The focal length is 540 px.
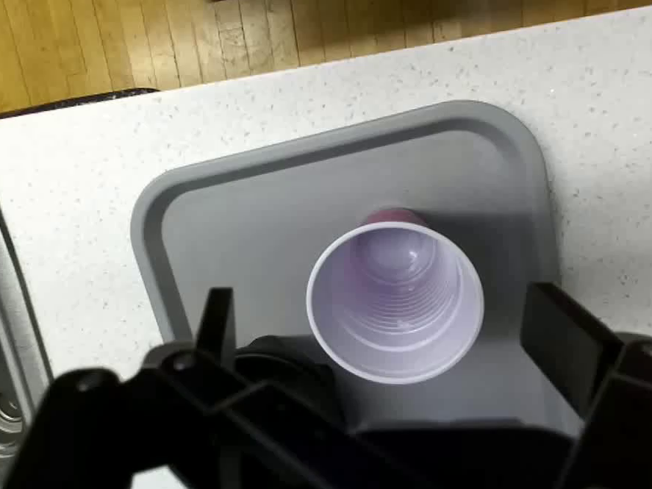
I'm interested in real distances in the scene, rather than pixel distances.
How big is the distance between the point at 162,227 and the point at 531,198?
0.900ft

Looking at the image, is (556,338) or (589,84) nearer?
(556,338)

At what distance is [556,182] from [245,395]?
339 millimetres

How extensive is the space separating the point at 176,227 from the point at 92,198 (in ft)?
0.250

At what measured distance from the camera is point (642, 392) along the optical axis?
0.317 ft

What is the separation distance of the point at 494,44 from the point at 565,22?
43 millimetres

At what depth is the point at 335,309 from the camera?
330 millimetres

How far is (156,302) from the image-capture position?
0.428m

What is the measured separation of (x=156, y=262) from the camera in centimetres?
42.4

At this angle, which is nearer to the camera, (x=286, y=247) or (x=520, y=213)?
(x=520, y=213)

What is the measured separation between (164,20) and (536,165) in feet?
4.105

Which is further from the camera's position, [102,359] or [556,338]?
[102,359]

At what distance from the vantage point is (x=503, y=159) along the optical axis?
0.378 metres

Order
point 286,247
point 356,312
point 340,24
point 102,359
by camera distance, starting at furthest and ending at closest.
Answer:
point 340,24 > point 102,359 > point 286,247 > point 356,312

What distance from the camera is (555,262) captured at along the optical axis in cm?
38.9

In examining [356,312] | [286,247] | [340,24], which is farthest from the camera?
[340,24]

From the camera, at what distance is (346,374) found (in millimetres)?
439

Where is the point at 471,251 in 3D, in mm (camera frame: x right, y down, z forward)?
(104, 5, 399)

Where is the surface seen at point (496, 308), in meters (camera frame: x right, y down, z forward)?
(0.125, 0.047, 0.408)

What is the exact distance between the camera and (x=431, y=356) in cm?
30.9

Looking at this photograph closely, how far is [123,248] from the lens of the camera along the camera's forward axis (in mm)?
436

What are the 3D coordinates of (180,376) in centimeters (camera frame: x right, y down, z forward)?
(-2.9, 2.6, 10.5)

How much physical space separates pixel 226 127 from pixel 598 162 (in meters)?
0.258
